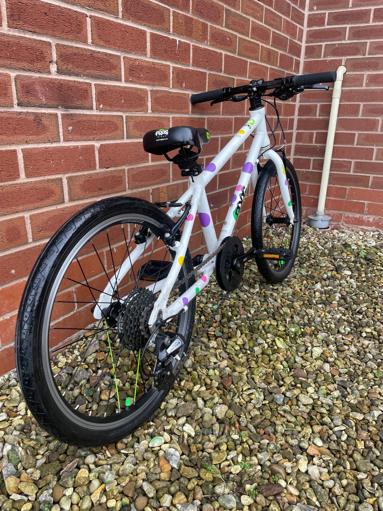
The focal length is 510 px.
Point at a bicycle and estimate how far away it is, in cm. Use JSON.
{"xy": [148, 278], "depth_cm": 120.1}
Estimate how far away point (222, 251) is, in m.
1.315
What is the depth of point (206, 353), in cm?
132.5
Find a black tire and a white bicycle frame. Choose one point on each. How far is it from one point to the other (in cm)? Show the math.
Black tire: pixel (40, 336), depth ≈ 88.5 cm
White bicycle frame: pixel (205, 218), depth ≈ 132.1 cm
Offset across the image ≈ 37.8 cm
Depth offset = 132.1 - 88.5 = 43.6 cm
Distance = √(offset across the image² + depth offset²) = √(37.8² + 43.6²) = 57.7 cm
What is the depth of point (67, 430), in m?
0.919
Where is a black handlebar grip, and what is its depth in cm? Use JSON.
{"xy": [314, 78], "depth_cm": 128.9}
